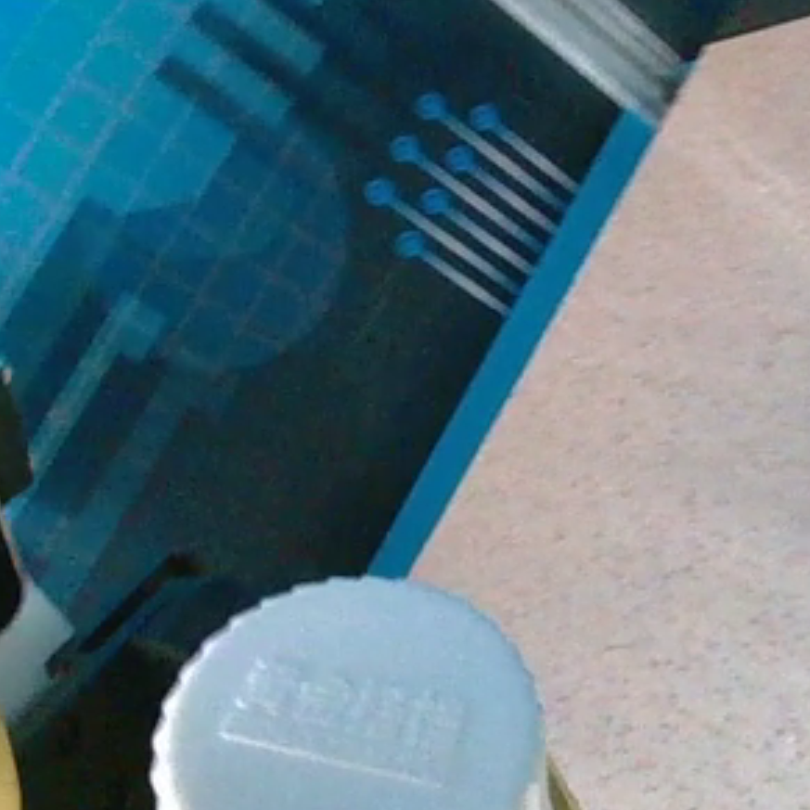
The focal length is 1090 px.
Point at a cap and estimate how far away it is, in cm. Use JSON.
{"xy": [346, 747], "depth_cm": 11.0}
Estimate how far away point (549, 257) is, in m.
0.811
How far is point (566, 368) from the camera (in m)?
0.694
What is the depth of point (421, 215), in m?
0.784
